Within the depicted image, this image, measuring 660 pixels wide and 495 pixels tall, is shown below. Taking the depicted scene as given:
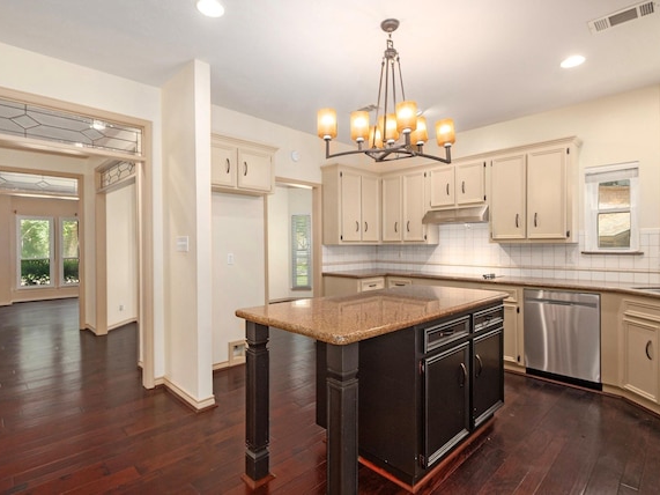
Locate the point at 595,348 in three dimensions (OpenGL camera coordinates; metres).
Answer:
(2.38, -0.91, -3.25)

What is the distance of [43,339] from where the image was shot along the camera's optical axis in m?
4.85

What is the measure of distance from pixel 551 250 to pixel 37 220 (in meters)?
10.5

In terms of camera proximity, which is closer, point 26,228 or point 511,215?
point 511,215

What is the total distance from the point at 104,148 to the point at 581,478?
429 centimetres

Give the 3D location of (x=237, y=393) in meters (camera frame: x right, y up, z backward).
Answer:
(-0.84, -1.32, -3.18)

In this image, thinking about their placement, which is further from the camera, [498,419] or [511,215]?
[511,215]

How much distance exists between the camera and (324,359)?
228 cm

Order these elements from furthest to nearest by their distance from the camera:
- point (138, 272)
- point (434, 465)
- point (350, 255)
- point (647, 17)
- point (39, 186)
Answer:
point (39, 186) → point (350, 255) → point (138, 272) → point (647, 17) → point (434, 465)

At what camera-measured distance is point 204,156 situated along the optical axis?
290cm

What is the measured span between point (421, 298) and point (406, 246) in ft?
9.99

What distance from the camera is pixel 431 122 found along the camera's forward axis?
14.3 ft

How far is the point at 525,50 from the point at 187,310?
3.41 meters

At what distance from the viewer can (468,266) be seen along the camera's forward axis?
4.68 meters

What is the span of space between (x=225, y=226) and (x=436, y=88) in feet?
8.37

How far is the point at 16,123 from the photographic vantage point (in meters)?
2.73

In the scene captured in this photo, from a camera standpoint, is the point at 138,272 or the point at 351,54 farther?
the point at 138,272

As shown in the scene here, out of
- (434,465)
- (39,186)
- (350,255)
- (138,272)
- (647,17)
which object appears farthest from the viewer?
(39,186)

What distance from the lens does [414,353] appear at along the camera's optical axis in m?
1.86

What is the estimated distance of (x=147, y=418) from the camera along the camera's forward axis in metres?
2.70

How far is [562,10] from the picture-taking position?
231 cm

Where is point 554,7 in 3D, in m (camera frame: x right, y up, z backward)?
(1.41, 1.51, -2.27)

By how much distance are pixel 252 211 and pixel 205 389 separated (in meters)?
1.99
